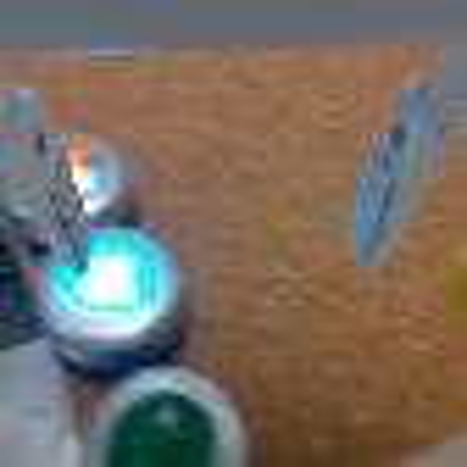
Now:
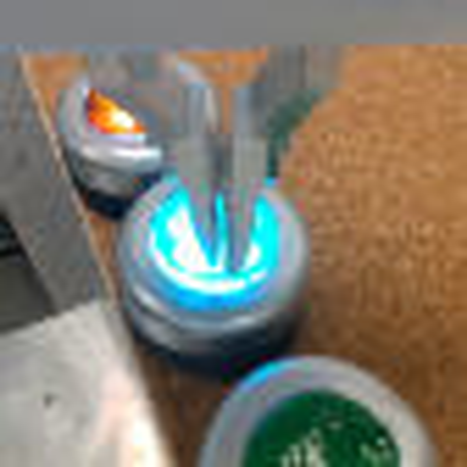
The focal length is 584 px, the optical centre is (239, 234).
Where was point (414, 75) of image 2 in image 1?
[299, 148]
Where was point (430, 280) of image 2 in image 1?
[282, 312]
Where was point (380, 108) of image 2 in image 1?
[268, 175]
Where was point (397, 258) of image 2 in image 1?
[260, 295]
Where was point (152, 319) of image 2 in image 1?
[56, 339]
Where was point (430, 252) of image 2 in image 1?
[286, 291]
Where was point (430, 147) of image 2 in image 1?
[301, 207]
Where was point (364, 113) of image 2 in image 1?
[254, 179]
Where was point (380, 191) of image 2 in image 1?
[257, 242]
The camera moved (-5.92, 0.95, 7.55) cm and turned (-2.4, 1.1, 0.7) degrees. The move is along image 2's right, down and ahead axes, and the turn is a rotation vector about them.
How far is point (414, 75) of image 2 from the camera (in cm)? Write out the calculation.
Match in image 1: (299, 148)
Lens distortion: small
Corrected for the turn = (299, 148) rotated by (2.4, -1.1, -0.7) degrees = (287, 122)
Parallax in x = 287 − 414 = -127 px
Pixels from centre = 287 − 239 = 48 px
Depth = (focal length × move right − pixels from centre × move ahead) / parallax = (584 × (-5.92) − 48 × 7.55) / (-127) = (-3457.28 − 362.4) / (-127) = -3819.68 / (-127) = 30.1 cm
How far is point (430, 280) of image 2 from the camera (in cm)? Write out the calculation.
Match in image 1: (282, 312)
Lens distortion: small
Corrected for the turn = (282, 312) rotated by (2.4, -1.1, -0.7) degrees = (271, 287)
Parallax in x = 271 − 430 = -159 px
Pixels from centre = 271 − 239 = 32 px
Depth = (focal length × move right − pixels from centre × move ahead) / parallax = (584 × (-5.92) − 32 × 7.55) / (-159) = (-3457.28 − 241.6) / (-159) = -3698.88 / (-159) = 23.3 cm
